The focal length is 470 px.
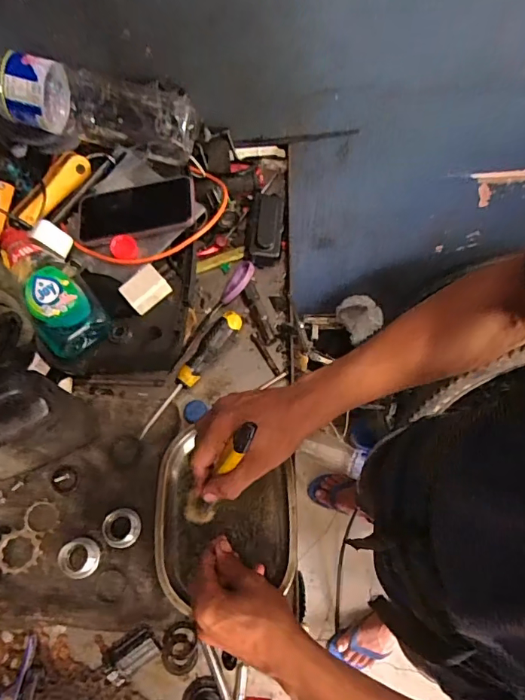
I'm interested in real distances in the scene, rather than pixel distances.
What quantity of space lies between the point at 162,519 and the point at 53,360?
22.5 centimetres

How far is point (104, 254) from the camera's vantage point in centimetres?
60.9

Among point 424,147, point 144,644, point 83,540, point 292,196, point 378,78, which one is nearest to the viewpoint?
point 144,644

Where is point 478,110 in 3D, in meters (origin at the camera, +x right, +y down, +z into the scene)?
(0.315, -0.342, 0.707)

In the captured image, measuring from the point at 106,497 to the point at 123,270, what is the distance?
280 millimetres

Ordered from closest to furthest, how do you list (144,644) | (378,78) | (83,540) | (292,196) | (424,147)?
(144,644), (83,540), (378,78), (424,147), (292,196)

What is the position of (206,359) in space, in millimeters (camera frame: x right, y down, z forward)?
(-70, 15, 603)

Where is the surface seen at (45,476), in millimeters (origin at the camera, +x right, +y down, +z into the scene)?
(-259, 155, 560)

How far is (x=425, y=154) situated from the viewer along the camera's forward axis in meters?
0.779

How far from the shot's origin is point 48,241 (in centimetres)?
60.7

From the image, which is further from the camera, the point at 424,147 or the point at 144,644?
the point at 424,147

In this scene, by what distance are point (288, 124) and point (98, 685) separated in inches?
30.37

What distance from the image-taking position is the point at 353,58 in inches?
25.43

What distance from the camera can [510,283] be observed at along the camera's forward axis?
1.332 ft

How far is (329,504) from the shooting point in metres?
1.302

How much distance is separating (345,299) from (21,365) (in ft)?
2.524

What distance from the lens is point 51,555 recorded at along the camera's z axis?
1.718 feet

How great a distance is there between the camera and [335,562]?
125.9cm

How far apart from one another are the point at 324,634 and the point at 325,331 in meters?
0.825

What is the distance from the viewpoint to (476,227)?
3.062 ft

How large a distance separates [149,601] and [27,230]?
0.458 meters

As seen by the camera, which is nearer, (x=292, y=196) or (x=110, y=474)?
(x=110, y=474)

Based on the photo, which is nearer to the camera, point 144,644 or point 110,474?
point 144,644
